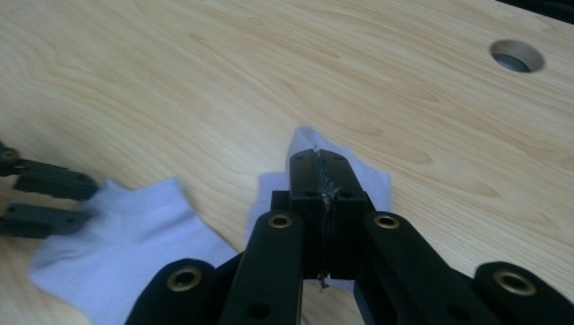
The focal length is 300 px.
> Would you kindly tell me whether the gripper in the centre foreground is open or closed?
Closed, or nearly so
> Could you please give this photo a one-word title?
Socks
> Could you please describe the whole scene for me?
A black gripper reaches in from the bottom of the view over a pale lilac piece of fabric that looks like a sock, lying on a light wood-grain table. A similar piece of fabric lies to the left, with the dark fingers of what looks like a second gripper at its edge. There is a round hole in the table near the upper right.
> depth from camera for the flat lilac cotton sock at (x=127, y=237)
18.6 cm.
